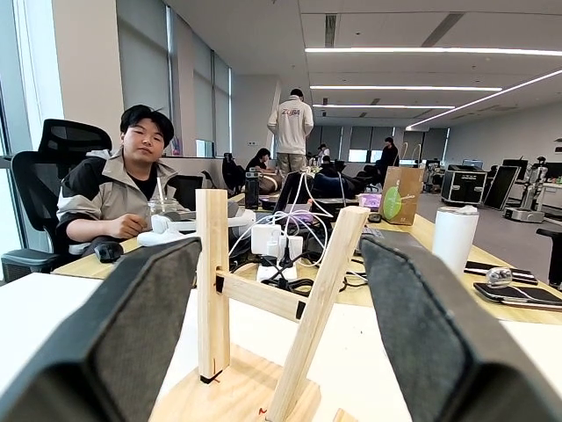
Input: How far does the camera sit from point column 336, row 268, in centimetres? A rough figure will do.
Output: 22
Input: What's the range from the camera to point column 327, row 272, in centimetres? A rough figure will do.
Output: 22
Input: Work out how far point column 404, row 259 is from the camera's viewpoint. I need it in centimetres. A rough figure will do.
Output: 7
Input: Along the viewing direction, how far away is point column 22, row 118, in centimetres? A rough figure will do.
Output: 137
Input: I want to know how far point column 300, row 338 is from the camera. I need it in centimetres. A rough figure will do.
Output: 23
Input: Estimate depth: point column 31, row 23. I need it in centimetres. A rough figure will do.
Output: 127
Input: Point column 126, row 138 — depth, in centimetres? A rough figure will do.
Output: 102
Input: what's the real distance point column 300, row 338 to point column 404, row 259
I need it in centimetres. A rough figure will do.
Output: 18
